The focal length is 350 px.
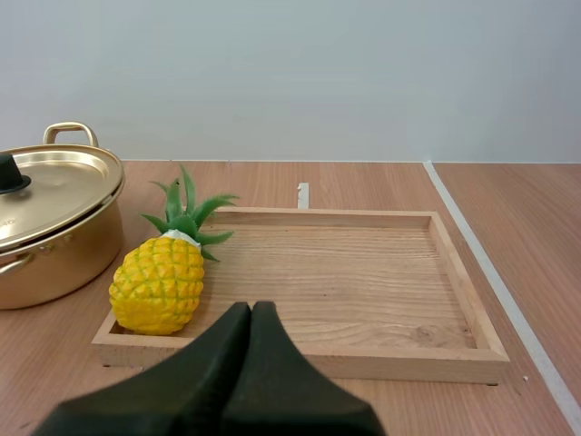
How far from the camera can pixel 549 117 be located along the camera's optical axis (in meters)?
0.43

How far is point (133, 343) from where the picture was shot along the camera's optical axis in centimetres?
22.3

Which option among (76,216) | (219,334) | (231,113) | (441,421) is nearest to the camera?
(219,334)

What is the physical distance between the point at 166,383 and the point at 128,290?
172mm

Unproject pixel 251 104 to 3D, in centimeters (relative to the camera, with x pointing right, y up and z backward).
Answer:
(-5.2, 14.5, -43.6)

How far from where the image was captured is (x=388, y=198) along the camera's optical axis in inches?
15.84

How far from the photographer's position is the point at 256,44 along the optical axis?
0.39 m

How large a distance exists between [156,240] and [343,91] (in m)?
0.29

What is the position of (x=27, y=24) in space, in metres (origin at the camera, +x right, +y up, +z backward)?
(-0.295, 0.219, -0.389)

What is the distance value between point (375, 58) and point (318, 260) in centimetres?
24.5

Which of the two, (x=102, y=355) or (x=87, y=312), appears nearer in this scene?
(x=102, y=355)

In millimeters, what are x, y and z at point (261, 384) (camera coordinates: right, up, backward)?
(-5, -29, -61)

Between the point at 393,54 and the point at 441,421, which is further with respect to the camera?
the point at 393,54

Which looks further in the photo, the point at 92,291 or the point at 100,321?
the point at 92,291

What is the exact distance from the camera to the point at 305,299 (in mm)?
271

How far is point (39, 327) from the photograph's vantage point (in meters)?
0.26

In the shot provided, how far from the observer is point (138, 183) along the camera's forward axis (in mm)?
438

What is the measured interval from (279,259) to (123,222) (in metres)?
0.18

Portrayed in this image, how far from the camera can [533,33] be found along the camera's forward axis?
0.37m

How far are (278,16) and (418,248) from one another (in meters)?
0.28

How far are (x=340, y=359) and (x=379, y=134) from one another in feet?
1.05

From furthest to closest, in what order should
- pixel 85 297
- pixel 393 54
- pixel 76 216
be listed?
pixel 393 54
pixel 85 297
pixel 76 216

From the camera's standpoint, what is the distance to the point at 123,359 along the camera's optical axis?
23.1 cm
